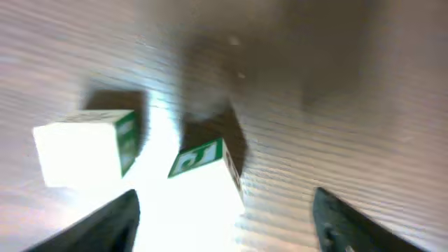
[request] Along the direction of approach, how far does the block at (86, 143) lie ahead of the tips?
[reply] About 2.0 cm
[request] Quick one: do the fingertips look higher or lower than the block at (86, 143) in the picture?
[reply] Lower
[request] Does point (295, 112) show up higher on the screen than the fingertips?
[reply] Yes
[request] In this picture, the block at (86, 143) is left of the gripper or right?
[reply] Left
